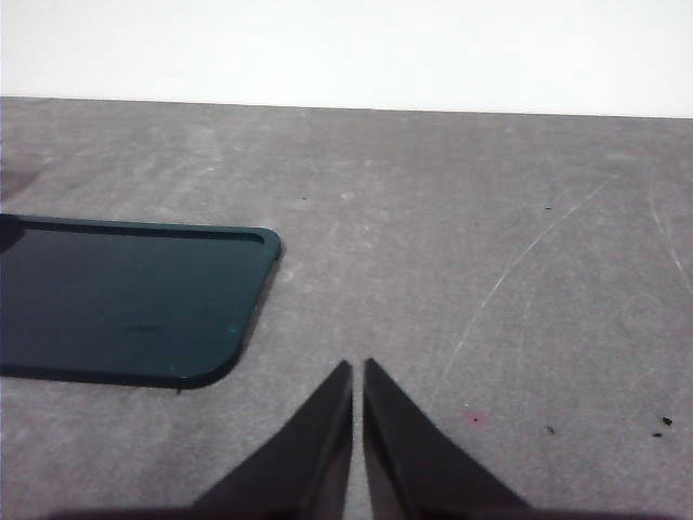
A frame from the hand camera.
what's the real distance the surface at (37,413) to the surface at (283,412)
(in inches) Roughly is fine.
5

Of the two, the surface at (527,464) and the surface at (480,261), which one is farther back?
surface at (480,261)

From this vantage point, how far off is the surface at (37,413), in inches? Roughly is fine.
10

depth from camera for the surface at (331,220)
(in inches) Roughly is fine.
17

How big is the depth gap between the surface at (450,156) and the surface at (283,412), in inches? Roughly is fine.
11

